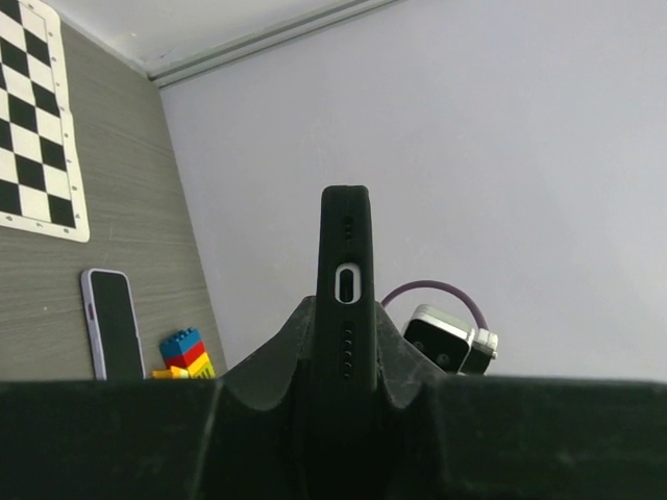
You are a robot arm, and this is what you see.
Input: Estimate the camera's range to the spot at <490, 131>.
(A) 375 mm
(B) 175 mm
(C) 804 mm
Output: (C)
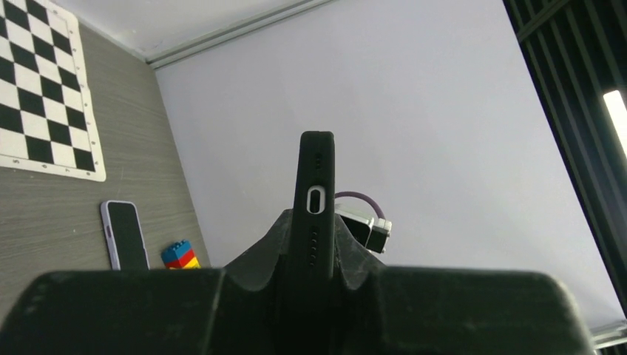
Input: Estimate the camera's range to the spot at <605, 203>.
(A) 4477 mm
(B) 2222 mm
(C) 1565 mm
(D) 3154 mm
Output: (B)
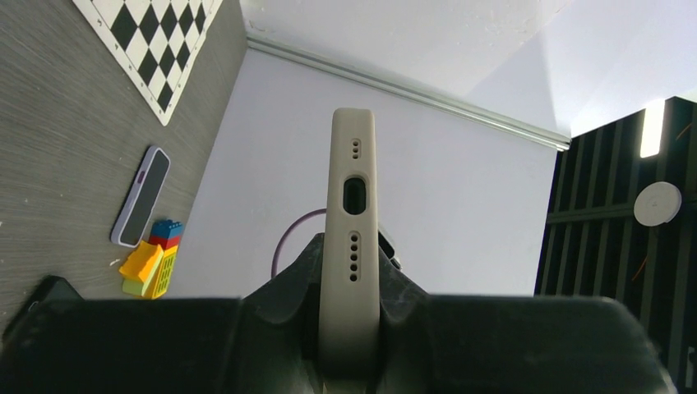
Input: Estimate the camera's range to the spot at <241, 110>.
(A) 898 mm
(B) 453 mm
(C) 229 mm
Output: (A)
